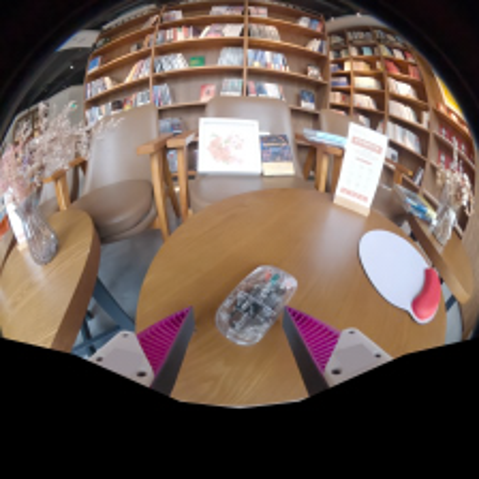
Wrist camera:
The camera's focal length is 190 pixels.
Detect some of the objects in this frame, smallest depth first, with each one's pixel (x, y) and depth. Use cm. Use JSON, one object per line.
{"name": "white menu sign", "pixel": [364, 150], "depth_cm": 33.4}
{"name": "brown leather chair", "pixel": [127, 182], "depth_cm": 78.9}
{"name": "white framed picture", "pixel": [225, 146], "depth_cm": 81.3}
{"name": "brown leather chair", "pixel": [272, 114], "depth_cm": 83.2}
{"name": "book", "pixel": [276, 157], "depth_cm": 83.6}
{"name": "brown leather chair", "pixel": [330, 120], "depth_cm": 84.0}
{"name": "book", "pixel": [206, 93], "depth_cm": 147.6}
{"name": "book", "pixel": [306, 99], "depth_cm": 148.3}

